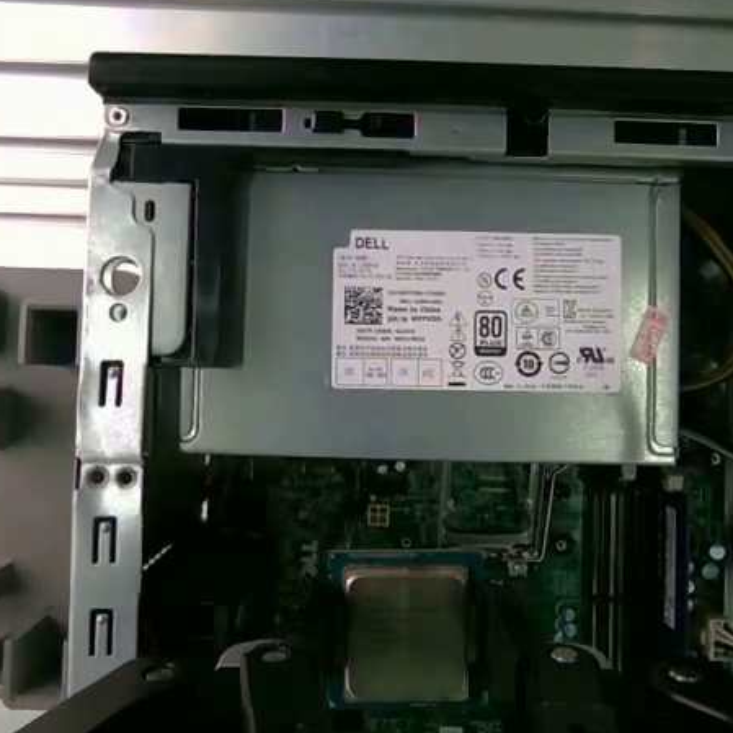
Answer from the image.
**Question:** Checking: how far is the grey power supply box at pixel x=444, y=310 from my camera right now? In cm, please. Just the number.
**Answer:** 17.3

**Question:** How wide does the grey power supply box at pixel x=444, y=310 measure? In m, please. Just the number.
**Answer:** 0.079

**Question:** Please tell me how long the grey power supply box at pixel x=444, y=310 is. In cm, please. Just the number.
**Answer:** 11.7

